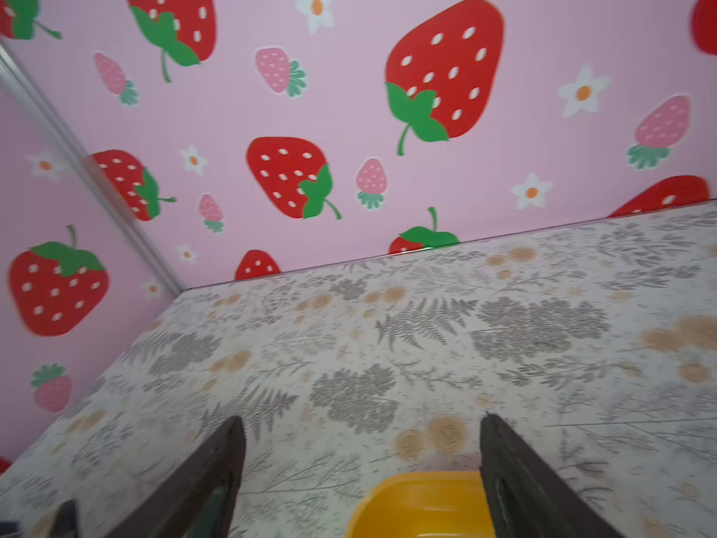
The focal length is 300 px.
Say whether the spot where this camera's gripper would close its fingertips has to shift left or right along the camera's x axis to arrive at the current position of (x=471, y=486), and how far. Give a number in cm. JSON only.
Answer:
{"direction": "right", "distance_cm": 8.2}

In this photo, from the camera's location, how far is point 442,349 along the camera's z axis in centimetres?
39.9

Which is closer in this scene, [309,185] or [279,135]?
[279,135]

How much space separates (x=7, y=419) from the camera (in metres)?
0.57

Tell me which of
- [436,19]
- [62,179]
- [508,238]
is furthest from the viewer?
[62,179]

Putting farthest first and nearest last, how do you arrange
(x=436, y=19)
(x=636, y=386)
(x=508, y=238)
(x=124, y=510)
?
1. (x=508, y=238)
2. (x=436, y=19)
3. (x=124, y=510)
4. (x=636, y=386)

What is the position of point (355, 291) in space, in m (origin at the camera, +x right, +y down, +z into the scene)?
(-0.006, 0.039, 0.568)

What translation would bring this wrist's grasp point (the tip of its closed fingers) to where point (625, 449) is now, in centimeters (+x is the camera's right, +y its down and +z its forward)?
(22.5, 9.5, 15.8)

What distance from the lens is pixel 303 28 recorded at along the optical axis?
475 mm

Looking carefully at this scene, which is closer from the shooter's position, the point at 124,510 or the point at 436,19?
the point at 124,510

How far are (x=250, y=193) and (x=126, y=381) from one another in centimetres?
43.0

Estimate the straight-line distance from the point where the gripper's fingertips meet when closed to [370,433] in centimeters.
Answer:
28.1

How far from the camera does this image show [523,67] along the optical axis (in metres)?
0.43

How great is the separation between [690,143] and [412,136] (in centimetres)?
40.5

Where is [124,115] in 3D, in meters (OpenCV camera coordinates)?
(-0.499, -0.307, 0.642)

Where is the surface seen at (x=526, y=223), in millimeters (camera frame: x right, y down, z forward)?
(312, -79, 552)

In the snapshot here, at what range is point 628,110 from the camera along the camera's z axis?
42.6 cm

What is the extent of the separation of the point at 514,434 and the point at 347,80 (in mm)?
542

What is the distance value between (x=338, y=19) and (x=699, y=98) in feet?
1.71

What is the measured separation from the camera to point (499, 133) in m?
0.48

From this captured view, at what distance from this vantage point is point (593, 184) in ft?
1.61

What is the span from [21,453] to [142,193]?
0.54 meters

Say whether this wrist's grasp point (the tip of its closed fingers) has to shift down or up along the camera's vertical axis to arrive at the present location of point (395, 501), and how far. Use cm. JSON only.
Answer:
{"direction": "down", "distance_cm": 12.2}

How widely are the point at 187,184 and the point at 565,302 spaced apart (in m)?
0.77

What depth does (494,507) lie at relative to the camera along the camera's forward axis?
0.09 metres

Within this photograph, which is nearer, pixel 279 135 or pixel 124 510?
pixel 124 510

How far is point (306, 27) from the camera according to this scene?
1.550 ft
